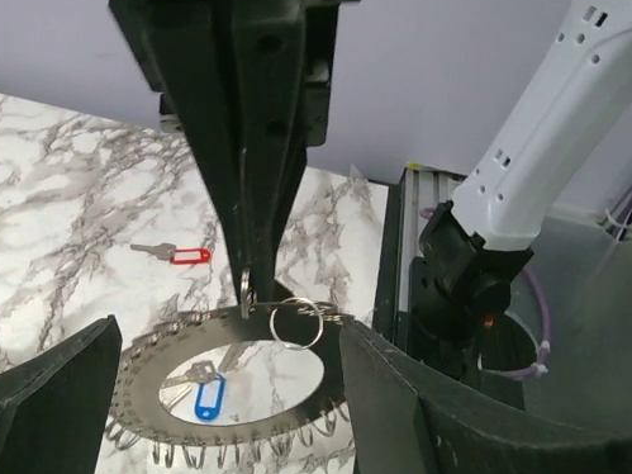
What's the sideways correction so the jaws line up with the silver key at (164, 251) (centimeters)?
Something like 9.3 centimeters to the left.
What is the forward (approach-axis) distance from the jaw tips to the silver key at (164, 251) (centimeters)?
About 30.2 centimeters.
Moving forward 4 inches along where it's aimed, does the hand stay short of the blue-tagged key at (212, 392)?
Yep.
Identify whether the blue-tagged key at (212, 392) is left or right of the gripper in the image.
Left, that's it.
